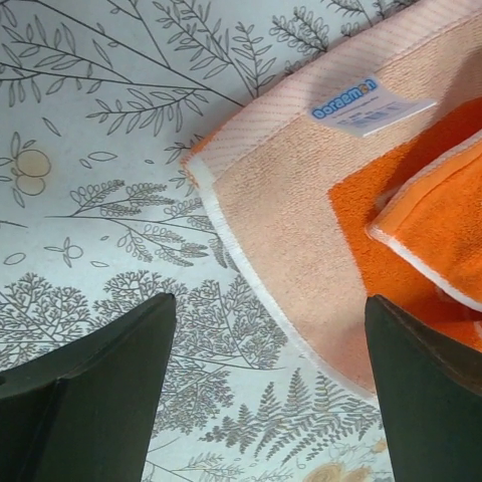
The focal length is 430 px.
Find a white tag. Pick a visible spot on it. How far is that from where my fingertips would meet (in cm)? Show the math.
Where the fingertips would meet: at (269, 302), depth: about 14.9 cm
White tag: at (365, 109), depth: about 16.8 cm
Forward = object depth - fingertip depth = 16.8 - 14.9 = 1.9 cm
Right of the fingertips: about 3.7 cm
Down from the fingertips: about -7.2 cm
Straight-line distance = sqrt(forward^2 + right^2 + down^2) = sqrt(1.9^2 + 3.7^2 + (-7.2)^2) = 8.3 cm
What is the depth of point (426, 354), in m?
0.091
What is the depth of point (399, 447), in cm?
11.0
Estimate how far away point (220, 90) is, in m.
0.158
